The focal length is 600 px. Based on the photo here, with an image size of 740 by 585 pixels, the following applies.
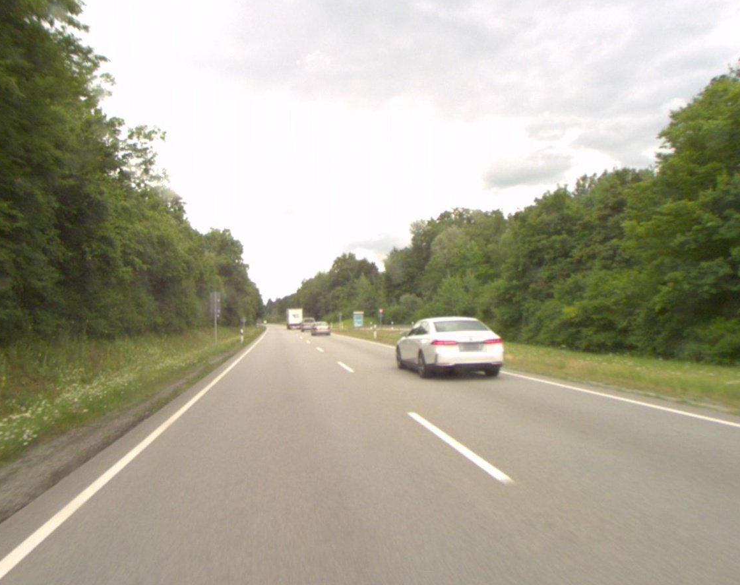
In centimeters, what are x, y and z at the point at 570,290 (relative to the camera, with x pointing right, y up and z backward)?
(1140, 1, -3828)

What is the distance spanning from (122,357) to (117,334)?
2556 millimetres

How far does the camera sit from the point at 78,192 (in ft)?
54.6

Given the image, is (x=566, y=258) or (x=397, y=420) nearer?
(x=397, y=420)

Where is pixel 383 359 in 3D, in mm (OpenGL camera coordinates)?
(257, -2641, -23608)

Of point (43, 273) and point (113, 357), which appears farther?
point (113, 357)

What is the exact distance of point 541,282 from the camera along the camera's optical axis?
44.3 m

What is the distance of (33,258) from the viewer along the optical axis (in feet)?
45.3

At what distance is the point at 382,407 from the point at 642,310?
21444 millimetres

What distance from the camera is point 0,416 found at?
10404 mm

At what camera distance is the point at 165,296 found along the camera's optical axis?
3475 centimetres

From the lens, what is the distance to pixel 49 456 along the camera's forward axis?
288 inches

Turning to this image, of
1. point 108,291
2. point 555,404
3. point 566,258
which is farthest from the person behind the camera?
point 566,258

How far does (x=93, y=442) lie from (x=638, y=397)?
1016 cm

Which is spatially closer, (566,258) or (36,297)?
(36,297)

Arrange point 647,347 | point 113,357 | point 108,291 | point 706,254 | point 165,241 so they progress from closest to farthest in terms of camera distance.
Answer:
point 113,357 → point 108,291 → point 706,254 → point 647,347 → point 165,241

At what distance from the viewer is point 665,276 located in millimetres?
27124

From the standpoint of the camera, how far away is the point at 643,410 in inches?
418

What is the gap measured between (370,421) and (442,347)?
4.12 m

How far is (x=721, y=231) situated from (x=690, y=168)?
12.1ft

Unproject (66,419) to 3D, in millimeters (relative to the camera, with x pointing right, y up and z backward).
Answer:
(-4930, -2032, -8897)

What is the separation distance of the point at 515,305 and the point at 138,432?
41.0 metres

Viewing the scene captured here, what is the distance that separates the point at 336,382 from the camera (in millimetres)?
15351
